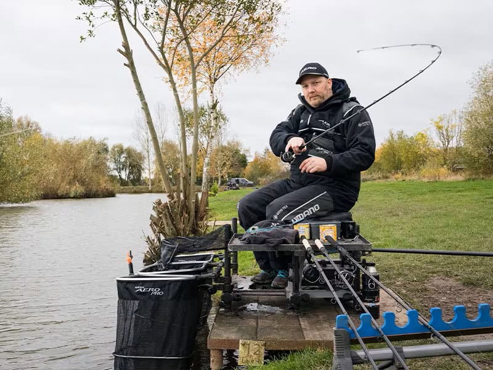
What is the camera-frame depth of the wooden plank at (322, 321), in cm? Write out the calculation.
Edges: (324, 301), (324, 348)
Actual size parallel to the image plane: about 34.5 cm
Size in the image = 348 - 301 = 47 px
Focal length: about 520 px
Distance = focal length * actual size / size in the image = 520 * 34.5 / 47 = 381.7 cm
